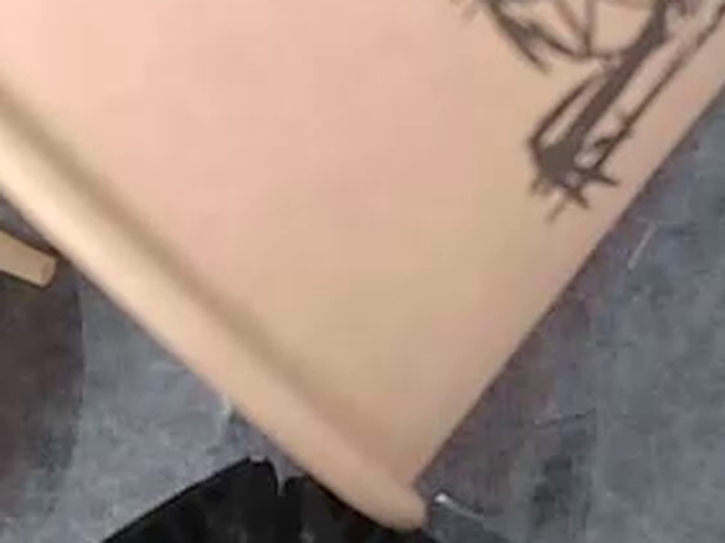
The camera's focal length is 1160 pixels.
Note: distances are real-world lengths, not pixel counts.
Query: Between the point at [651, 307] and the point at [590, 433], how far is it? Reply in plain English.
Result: About 1.6 centimetres apart.
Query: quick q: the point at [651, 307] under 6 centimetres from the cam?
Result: no
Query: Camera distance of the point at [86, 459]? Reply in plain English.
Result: It's 13.7 centimetres away.
